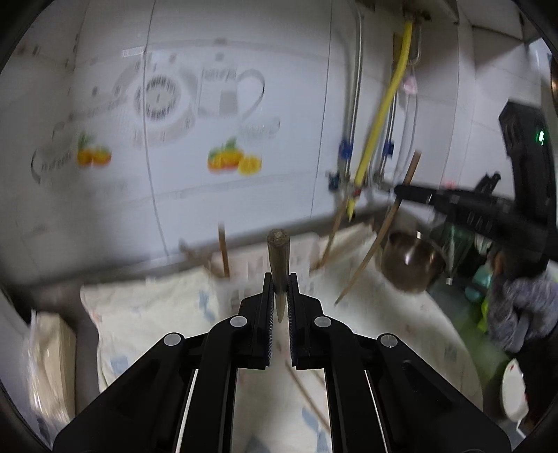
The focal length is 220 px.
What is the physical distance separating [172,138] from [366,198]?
52.0 centimetres

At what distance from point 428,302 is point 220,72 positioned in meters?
0.654

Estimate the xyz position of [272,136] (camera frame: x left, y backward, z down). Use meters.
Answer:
(0.015, -0.364, -0.160)

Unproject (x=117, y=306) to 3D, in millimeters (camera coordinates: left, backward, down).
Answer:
(314, -301, 157)

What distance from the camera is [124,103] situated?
0.212 metres

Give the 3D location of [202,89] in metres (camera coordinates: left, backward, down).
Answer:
(0.120, -0.264, -0.206)

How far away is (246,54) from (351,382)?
0.393 m

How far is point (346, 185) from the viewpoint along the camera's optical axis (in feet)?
1.475

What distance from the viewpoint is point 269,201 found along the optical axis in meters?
0.433

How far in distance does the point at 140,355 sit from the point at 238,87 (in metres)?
0.488

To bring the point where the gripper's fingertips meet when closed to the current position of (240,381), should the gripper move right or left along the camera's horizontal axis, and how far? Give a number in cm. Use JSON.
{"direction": "left", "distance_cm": 6.5}

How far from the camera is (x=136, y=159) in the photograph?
26.6 centimetres

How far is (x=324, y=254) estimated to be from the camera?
352 millimetres

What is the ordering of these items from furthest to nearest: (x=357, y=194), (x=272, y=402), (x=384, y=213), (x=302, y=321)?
(x=384, y=213) → (x=357, y=194) → (x=272, y=402) → (x=302, y=321)

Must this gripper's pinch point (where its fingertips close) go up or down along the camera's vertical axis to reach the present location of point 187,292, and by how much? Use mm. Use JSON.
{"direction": "down", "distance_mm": 94}

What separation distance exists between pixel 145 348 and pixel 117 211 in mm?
248

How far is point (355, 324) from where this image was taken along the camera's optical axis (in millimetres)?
383

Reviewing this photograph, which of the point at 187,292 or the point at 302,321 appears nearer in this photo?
the point at 302,321

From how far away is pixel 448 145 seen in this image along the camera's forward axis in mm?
419

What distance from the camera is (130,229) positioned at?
12.20 inches

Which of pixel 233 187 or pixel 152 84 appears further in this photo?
pixel 233 187

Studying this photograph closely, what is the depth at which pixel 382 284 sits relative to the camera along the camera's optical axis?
0.481 meters

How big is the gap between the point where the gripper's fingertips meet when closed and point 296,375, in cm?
26.7

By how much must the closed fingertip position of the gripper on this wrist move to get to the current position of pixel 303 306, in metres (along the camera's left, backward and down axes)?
(-0.010, 0.040, 0.002)

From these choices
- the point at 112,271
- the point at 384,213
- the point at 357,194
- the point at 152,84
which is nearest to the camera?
the point at 152,84

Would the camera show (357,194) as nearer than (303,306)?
No

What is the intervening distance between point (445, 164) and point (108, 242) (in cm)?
80.3
